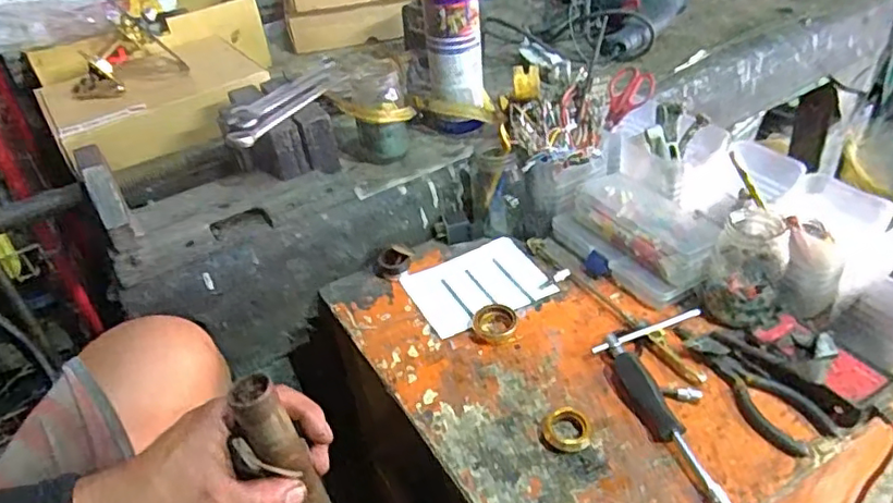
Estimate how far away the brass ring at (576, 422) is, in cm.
51.9
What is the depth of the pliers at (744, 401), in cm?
53.7
